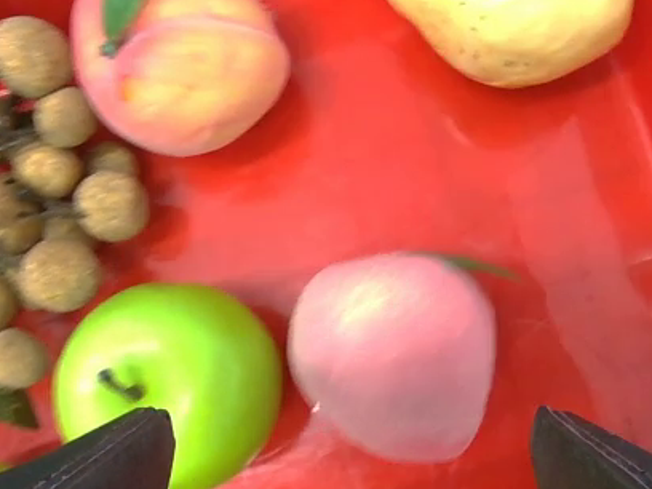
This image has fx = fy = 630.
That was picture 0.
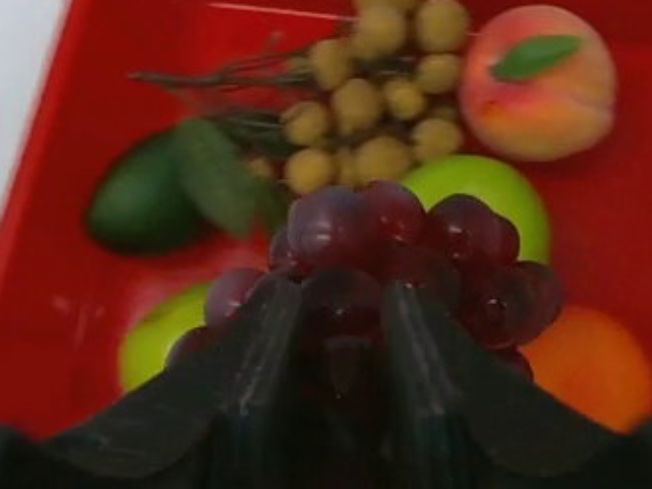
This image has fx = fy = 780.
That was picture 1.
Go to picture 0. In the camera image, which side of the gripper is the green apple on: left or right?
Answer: Left
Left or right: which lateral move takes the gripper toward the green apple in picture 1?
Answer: Left
